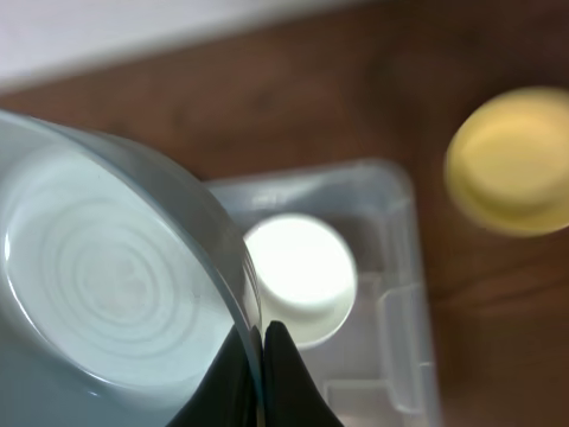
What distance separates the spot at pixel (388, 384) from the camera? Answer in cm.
37.9 centimetres
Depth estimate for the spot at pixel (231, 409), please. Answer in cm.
5.6 centimetres
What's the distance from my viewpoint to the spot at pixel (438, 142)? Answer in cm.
38.5 centimetres
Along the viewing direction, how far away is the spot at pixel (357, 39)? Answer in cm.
41.1 centimetres
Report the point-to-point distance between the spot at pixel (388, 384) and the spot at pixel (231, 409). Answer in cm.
36.7 centimetres
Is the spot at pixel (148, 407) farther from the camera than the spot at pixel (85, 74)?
no
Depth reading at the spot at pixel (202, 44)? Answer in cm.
45.6 centimetres
